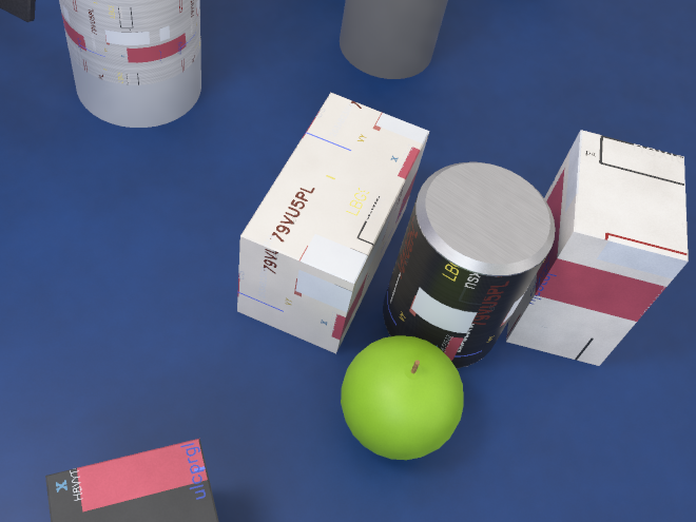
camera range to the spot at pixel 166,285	491 mm
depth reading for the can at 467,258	396 mm
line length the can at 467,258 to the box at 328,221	83 mm
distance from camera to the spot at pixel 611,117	631 mm
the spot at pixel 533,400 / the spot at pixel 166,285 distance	232 mm
